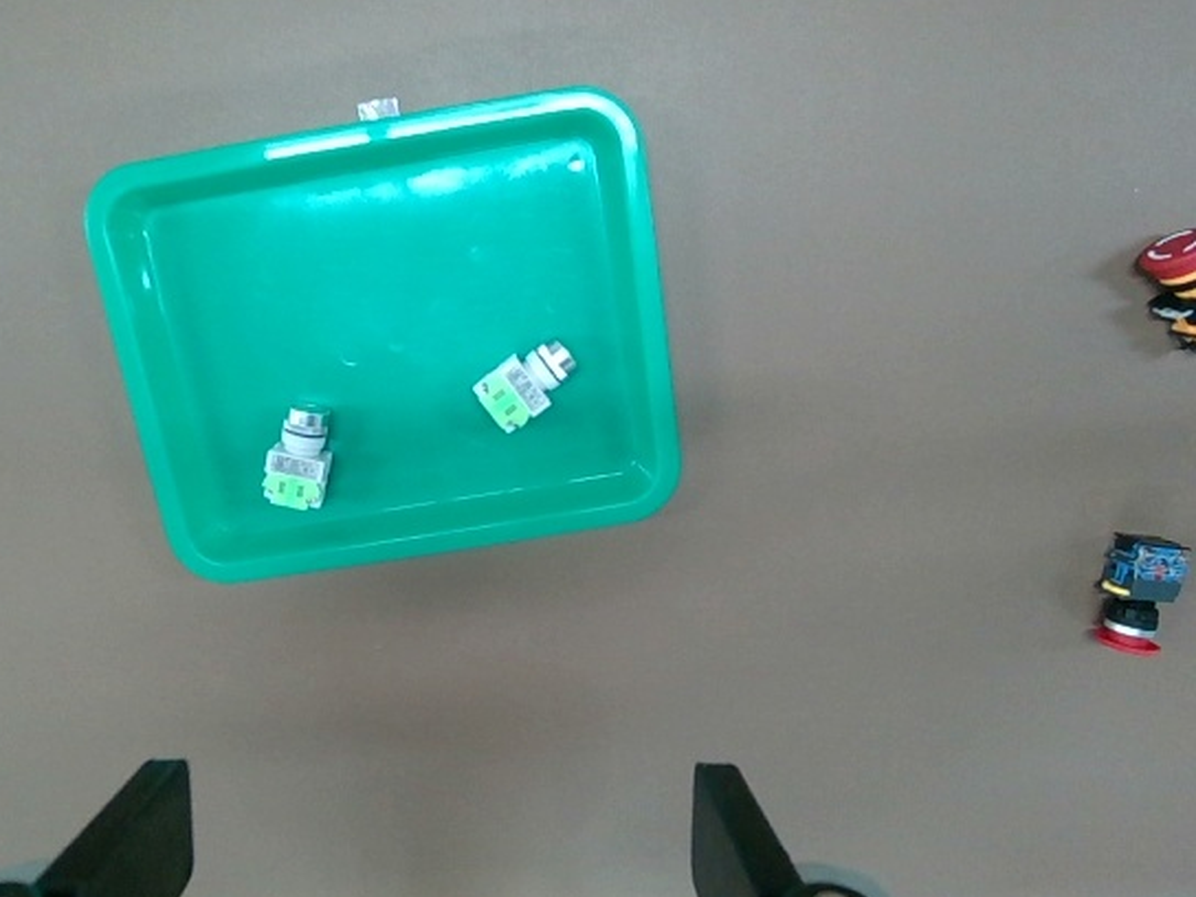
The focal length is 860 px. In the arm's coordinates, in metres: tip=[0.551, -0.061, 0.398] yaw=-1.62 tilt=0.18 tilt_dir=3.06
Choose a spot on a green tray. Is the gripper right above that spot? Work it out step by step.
Green tray: at (352, 269)
Going straight down, the gripper lands at: (485, 394)
Gap right in the image ~ -0.082 m
Gap up in the image ~ 0.078 m
Image right, in the arm's axes = (cos(yaw), sin(yaw)) = (cos(-1.62), sin(-1.62)) = (-0.049, -0.999)
Image up, in the arm's axes = (-sin(yaw), cos(yaw)) = (0.999, -0.049)
Move = gap right * image right + gap up * image up = -0.082 * (-0.049, -0.999) + 0.078 * (0.999, -0.049) = (0.082, 0.078) m
New position = tip + move = (0.551, -0.061) + (0.082, 0.078) = (0.633, 0.017) m
Length of the move = sqrt(0.082**2 + 0.078**2) = 0.113 m
Lined up (within 0.02 m)? 0.113 >= 0.02, so no
